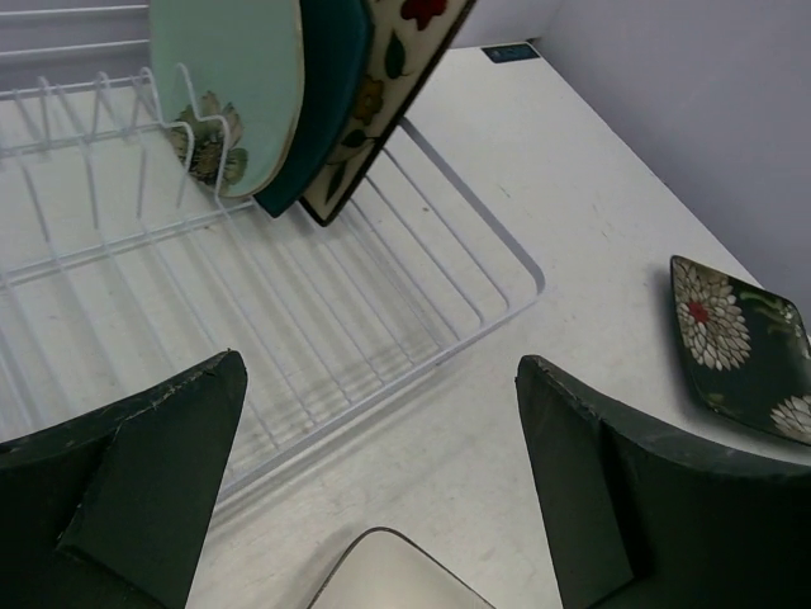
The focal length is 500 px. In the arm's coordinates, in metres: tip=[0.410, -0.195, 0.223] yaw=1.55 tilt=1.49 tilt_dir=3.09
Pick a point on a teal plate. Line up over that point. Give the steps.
Teal plate: at (330, 90)
Spot straight below the gripper: (274, 511)
Error right in the picture ≈ -0.019 m, ignoring height (the point only appears right of the landing spot because of the viewpoint)
Error up in the picture ≈ 0.234 m
Picture right, in the arm's axes = (cos(yaw), sin(yaw)) = (cos(1.55), sin(1.55)) = (0.021, 1.000)
Picture up, in the arm's axes = (-sin(yaw), cos(yaw)) = (-1.000, 0.021)
Move = error right × picture right + error up × picture up = -0.019 × (0.021, 1.000) + 0.234 × (-1.000, 0.021) = (-0.234, -0.014) m
Goal = tip + move = (0.410, -0.195) + (-0.234, -0.014) = (0.176, -0.209) m
Length of the move = √((-0.234)² + (-0.014)²) = 0.234 m
Already lined up (within 0.02 m)? 0.234 ≥ 0.02, so no
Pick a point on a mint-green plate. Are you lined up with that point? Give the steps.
Mint-green plate: at (227, 76)
Spot straight below the gripper: (274, 511)
Error right in the picture ≈ -0.089 m
Error up in the picture ≈ 0.265 m
Picture right, in the arm's axes = (cos(yaw), sin(yaw)) = (cos(1.55), sin(1.55)) = (0.021, 1.000)
Picture up, in the arm's axes = (-sin(yaw), cos(yaw)) = (-1.000, 0.021)
Move = error right × picture right + error up × picture up = -0.089 × (0.021, 1.000) + 0.265 × (-1.000, 0.021) = (-0.267, -0.083) m
Goal = tip + move = (0.410, -0.195) + (-0.267, -0.083) = (0.143, -0.278) m
Length of the move = √((-0.267)² + (-0.083)²) = 0.280 m
Lined up (within 0.02 m)? 0.280 ≥ 0.02, so no
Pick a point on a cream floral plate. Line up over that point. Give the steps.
Cream floral plate: at (403, 57)
Spot straight below the gripper: (274, 511)
Error right in the picture ≈ 0.025 m
Error up in the picture ≈ 0.266 m
Picture right, in the arm's axes = (cos(yaw), sin(yaw)) = (cos(1.55), sin(1.55)) = (0.021, 1.000)
Picture up, in the arm's axes = (-sin(yaw), cos(yaw)) = (-1.000, 0.021)
Move = error right × picture right + error up × picture up = 0.025 × (0.021, 1.000) + 0.266 × (-1.000, 0.021) = (-0.265, 0.031) m
Goal = tip + move = (0.410, -0.195) + (-0.265, 0.031) = (0.145, -0.164) m
Length of the move = √((-0.265)² + 0.031²) = 0.267 m
Already lined up (within 0.02 m)? 0.267 ≥ 0.02, so no
